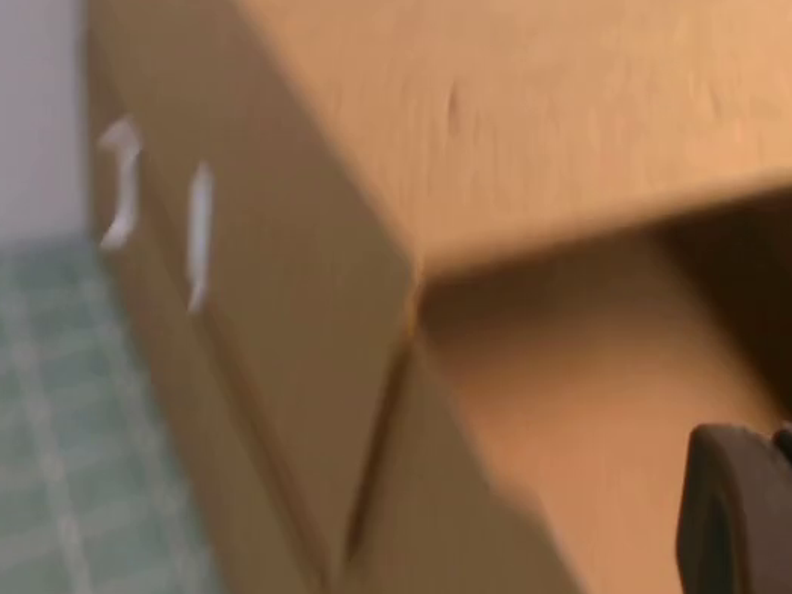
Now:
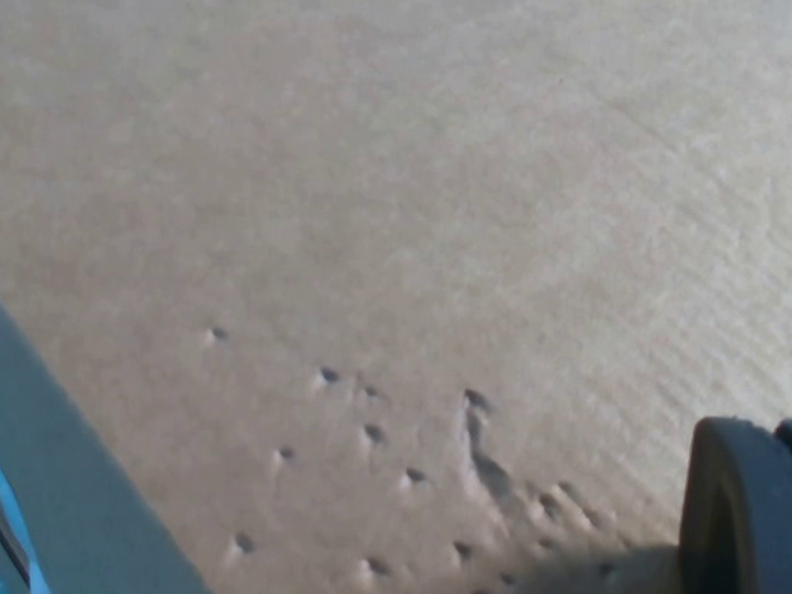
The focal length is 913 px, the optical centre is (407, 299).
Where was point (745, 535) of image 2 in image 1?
on the gripper
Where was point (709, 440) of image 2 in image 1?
on the gripper
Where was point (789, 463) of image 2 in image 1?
on the gripper
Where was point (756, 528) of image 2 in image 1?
on the gripper
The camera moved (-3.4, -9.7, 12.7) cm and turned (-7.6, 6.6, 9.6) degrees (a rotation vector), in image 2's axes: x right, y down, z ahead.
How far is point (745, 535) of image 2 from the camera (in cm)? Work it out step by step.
In image 1: it moves with the camera, so can't triangulate
Depth ≈ 8.8 cm
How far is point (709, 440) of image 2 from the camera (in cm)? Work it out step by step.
In image 1: it moves with the camera, so can't triangulate
Depth ≈ 11.1 cm
